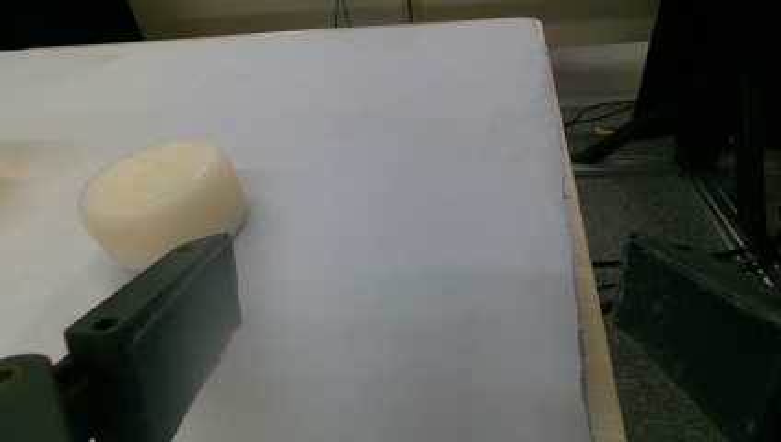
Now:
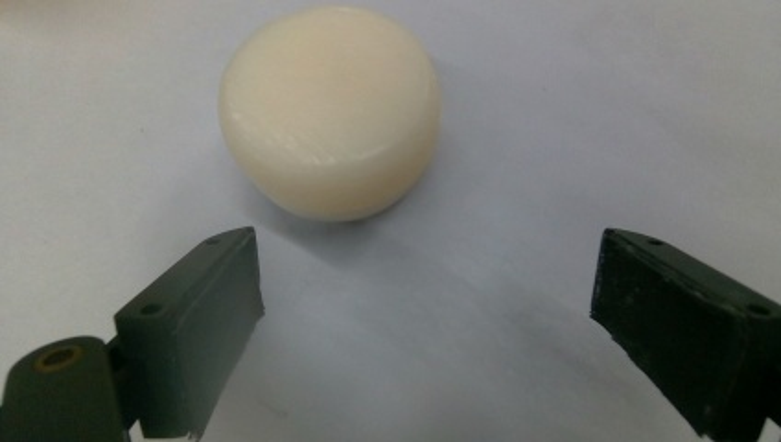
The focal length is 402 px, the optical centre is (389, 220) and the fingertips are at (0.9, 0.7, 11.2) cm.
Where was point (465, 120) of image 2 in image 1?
[272, 191]
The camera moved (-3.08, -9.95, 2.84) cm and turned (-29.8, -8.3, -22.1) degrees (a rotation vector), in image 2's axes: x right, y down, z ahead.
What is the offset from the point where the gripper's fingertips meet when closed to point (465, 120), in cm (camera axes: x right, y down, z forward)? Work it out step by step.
Match in image 1: (272, 191)
Lens distortion: small
With the camera's turn undone = (272, 191) rotated by (29.8, 8.3, 22.1) degrees = (383, -83)
Parallax in y = -83 - 120 = -203 px
Pixels from centre = -83 - 220 = -303 px
Depth = (focal length * move down - pixels from centre * move ahead) / parallax = (402 * (-9.95) - (-303) * 2.84) / (-203) = (-3999.9 - (-860.52)) / (-203) = -3139.38 / (-203) = 15.5 cm
Right of the camera = (x - centre x) * depth / focal length = (465 - 389) * 15.5 / 402 = 2.9 cm
Down from the camera = (y - centre y) * depth / focal length = (120 - 220) * 15.5 / 402 = -3.9 cm
From the fingertips = (right, down, depth) - fingertips = (2.9, -3.9, 15.5) - (0.9, 0.7, 11.2) = (2.0, -4.6, 4.3) cm
Would closing now pinch that exact spot? no
